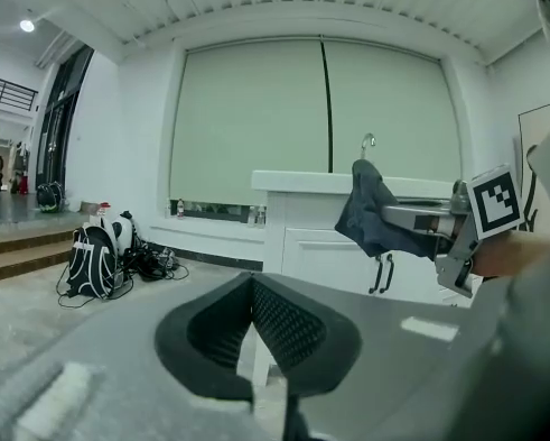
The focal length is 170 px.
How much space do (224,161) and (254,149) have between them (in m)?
0.32

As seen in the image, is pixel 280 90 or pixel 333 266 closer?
pixel 333 266

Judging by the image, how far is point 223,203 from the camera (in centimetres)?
159.1

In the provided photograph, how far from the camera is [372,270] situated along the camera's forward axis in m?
0.47

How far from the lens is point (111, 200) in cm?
141.9

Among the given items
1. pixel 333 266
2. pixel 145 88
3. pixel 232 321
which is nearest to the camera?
pixel 232 321

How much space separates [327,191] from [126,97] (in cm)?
255.5

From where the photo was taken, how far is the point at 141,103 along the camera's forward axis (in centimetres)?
128.5

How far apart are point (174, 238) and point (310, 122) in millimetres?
1762

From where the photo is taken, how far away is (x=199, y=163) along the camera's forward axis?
154.1 centimetres

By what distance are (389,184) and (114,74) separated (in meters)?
3.25

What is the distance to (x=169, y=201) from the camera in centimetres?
158.6

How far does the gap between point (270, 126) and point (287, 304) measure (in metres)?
1.70

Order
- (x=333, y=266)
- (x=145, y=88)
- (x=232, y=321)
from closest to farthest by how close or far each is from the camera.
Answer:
(x=232, y=321), (x=333, y=266), (x=145, y=88)

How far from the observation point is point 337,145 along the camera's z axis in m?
1.50

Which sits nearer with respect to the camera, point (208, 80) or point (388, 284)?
point (388, 284)

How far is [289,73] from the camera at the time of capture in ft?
4.64

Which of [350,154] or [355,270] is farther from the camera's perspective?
[350,154]

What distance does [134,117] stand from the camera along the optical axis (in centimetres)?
130.5

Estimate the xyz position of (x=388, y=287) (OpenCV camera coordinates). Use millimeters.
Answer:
(347, 212, 480)

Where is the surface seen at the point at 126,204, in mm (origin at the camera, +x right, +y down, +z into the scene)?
(-1620, -117, 1433)

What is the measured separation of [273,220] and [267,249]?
0.256 feet

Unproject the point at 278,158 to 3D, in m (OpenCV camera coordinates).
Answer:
(0.041, -0.577, 1.528)
